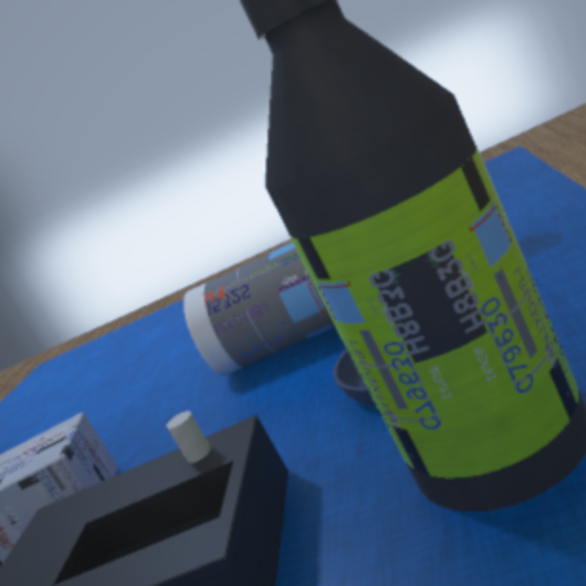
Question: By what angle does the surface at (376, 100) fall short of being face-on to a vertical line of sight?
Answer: roughly 59 deg

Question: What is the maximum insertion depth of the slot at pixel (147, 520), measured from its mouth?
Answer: roughly 0.7 inches

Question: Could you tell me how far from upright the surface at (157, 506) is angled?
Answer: roughly 1 deg

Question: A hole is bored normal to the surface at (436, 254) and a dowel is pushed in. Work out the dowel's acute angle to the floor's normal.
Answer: roughly 90 deg

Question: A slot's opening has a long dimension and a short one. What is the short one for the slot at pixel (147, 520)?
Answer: roughly 1.4 inches

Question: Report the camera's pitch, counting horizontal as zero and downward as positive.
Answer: roughly 15 deg

